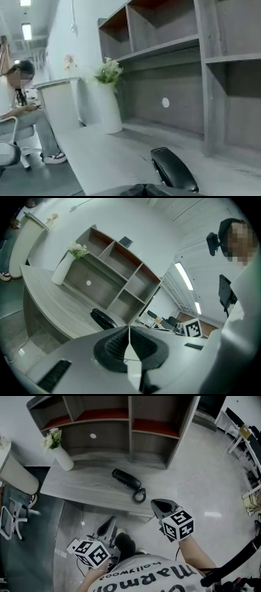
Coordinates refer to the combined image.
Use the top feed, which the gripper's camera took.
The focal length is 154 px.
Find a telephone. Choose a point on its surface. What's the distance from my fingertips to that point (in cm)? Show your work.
Where the fingertips would meet: pixel (138, 183), depth ≈ 10.7 cm
Telephone: pixel (173, 169), depth ≈ 29.7 cm
Ahead = object depth − fingertip depth = 29.7 − 10.7 = 19.0 cm
Right of the fingertips ≈ 5.8 cm
Down from the fingertips ≈ 6.5 cm
Straight-line distance = √(ahead² + right² + down²) = √(19.0² + 5.8² + 6.5²) = 20.9 cm
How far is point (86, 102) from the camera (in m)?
1.71
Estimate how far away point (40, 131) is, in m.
1.27
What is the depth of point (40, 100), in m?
1.31
